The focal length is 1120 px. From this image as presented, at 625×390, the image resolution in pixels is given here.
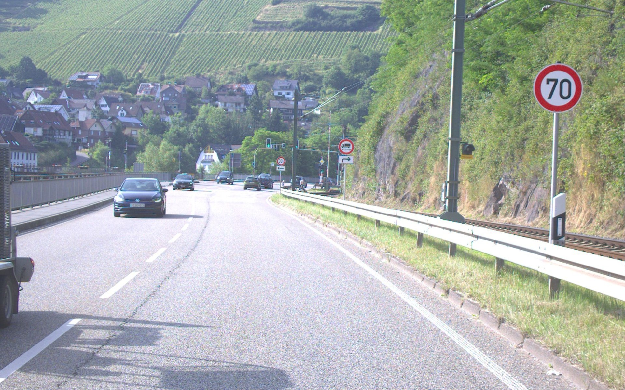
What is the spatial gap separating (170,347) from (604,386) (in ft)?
13.0

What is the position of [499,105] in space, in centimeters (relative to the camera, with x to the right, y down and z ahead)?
(935, -422, 5526)

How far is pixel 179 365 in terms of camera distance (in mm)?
8904

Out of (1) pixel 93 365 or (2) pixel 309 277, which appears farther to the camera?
(2) pixel 309 277

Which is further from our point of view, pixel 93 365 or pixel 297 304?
pixel 297 304

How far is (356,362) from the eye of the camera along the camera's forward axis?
9.23 meters

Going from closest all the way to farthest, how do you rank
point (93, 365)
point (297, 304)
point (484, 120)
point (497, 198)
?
point (93, 365)
point (297, 304)
point (497, 198)
point (484, 120)

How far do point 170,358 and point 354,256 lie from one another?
12005 mm

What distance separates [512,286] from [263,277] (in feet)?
16.2

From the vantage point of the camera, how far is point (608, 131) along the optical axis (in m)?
38.4

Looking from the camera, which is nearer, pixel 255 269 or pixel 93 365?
pixel 93 365

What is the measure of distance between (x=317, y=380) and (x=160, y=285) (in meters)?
7.41

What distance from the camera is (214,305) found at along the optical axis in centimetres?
1305

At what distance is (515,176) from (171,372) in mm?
41707

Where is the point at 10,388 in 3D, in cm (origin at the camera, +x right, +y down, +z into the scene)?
(-216, 141, 802)

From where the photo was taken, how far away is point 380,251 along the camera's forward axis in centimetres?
2263

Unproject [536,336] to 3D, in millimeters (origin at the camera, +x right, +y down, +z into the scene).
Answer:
(1948, 1246, 9610)

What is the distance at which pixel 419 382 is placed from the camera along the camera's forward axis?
8.31 metres

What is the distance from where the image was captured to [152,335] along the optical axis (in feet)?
35.0

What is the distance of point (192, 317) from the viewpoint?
39.2 feet

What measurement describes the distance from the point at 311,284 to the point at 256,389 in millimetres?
7792

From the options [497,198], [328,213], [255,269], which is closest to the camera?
[255,269]

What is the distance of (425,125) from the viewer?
70.6 meters
